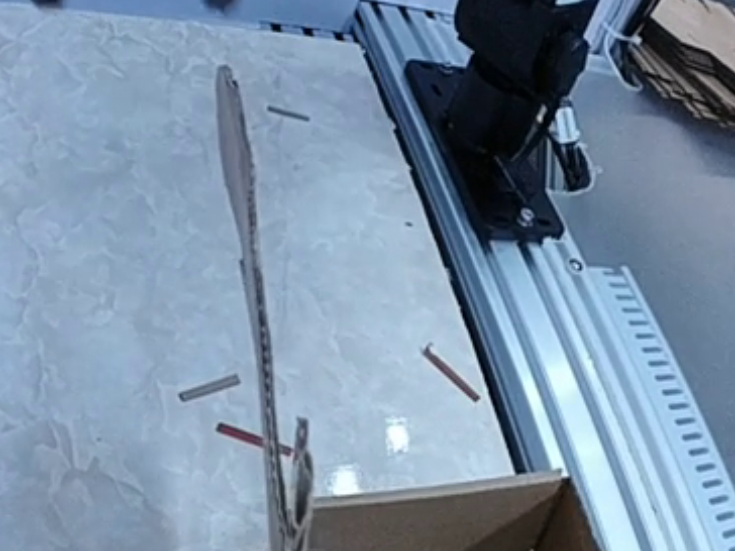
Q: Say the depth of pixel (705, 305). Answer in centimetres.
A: 49.5
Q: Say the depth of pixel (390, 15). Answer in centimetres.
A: 65.6
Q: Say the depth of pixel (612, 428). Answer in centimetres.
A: 38.9
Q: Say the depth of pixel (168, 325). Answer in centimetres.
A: 34.3
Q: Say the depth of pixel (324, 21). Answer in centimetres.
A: 66.9
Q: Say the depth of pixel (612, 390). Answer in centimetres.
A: 40.6
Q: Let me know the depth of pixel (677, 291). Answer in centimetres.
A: 49.5
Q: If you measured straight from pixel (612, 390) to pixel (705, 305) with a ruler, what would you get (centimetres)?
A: 14.6
